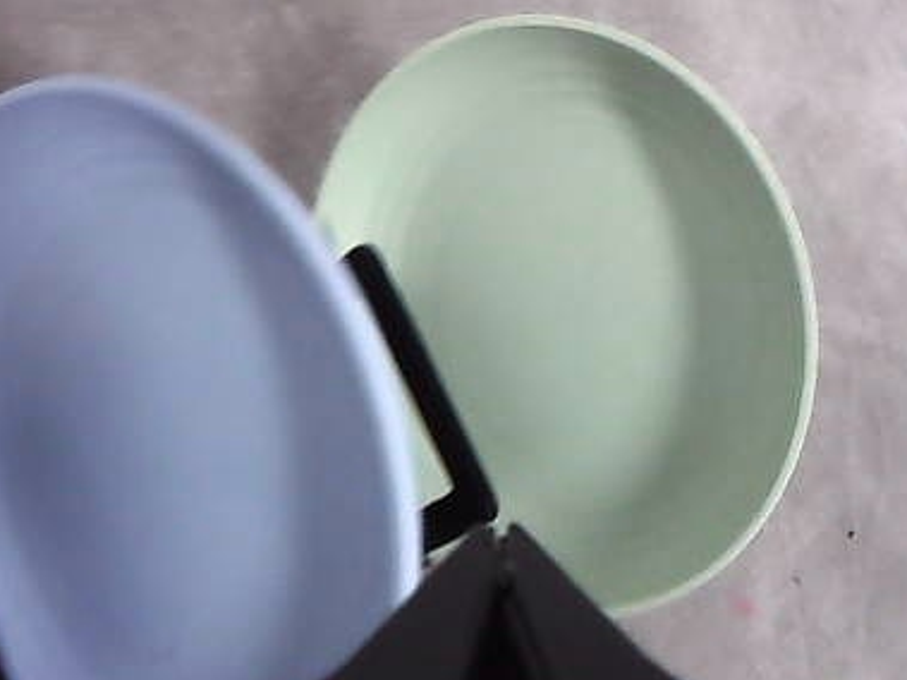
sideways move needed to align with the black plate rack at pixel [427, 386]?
It comes to 2.5 centimeters left.

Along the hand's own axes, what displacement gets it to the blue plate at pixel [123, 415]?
Move the gripper 10.4 centimeters left, 5.3 centimeters down and 16.9 centimeters forward.

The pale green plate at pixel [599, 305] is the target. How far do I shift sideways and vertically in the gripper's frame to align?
Shift 3.4 centimeters right and 4.8 centimeters down.

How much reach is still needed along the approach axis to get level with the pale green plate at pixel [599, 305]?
About 24.9 centimeters.

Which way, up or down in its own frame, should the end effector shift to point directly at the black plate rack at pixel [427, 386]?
Move the gripper down.

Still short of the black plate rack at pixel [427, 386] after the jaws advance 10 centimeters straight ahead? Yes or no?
yes

